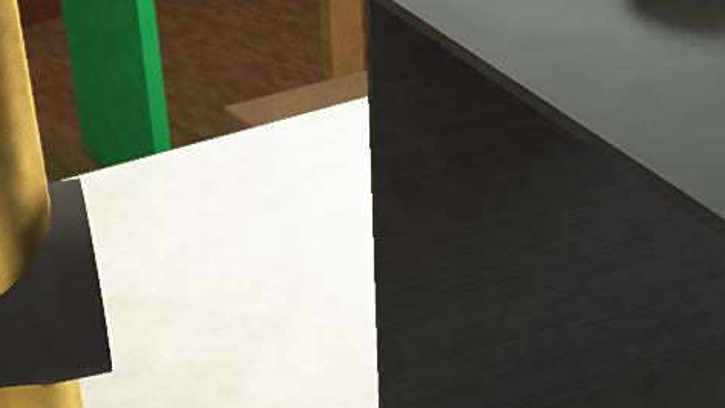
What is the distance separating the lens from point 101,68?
288.9 centimetres

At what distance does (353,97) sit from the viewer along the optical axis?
8.227ft

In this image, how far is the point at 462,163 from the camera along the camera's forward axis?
2.057 feet

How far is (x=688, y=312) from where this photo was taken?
0.747 m

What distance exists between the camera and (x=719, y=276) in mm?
745

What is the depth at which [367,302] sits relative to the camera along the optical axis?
2.801ft

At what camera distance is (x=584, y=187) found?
66.8 centimetres

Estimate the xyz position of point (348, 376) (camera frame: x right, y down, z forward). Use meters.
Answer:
(-0.009, 0.112, 0.776)

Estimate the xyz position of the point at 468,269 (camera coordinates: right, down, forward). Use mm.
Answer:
(59, 36, 659)

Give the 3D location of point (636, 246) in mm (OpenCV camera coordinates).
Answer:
(164, 25, 704)

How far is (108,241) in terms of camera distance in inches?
37.36

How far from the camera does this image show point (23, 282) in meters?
0.542
